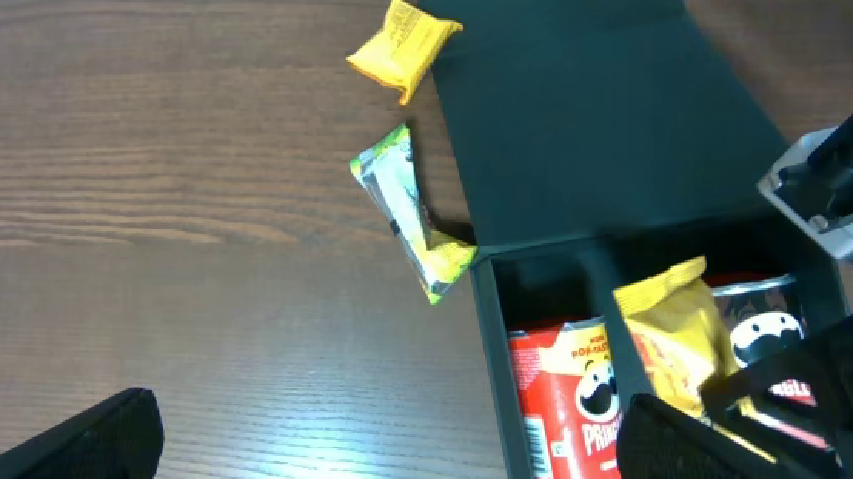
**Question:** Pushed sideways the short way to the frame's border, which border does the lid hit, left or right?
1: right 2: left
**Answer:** 1

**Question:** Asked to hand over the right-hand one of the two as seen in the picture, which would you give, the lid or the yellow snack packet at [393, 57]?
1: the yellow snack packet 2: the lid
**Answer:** 2

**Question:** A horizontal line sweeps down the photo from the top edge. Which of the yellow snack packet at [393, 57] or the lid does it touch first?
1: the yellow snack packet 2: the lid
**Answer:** 1

